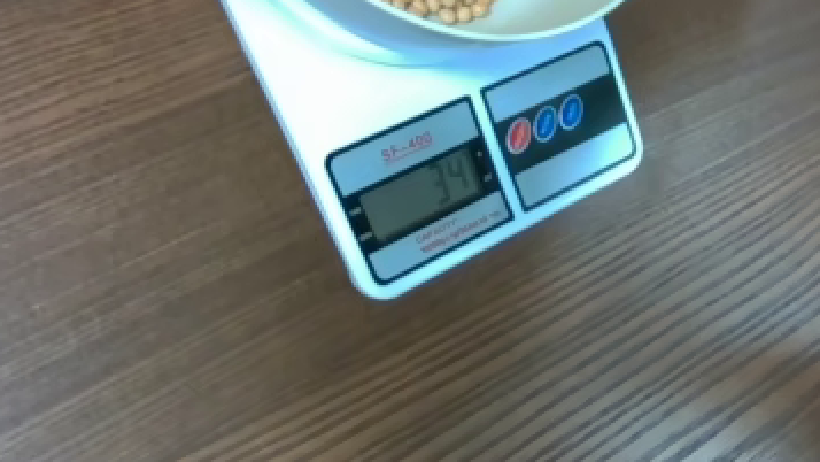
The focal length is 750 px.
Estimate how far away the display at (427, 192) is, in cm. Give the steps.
Real size ≈ 5.0 cm
Edges: (367, 221), (475, 169)
Size in pixels = sqrt((475 - 367)^2 + (221 - 169)^2) = 120 px
Depth = focal length * real size / size in pixels = 750 * 5.0 / 120 = 31.2 cm
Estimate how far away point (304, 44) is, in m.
0.276
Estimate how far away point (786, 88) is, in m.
0.407
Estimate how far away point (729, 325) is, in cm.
38.8
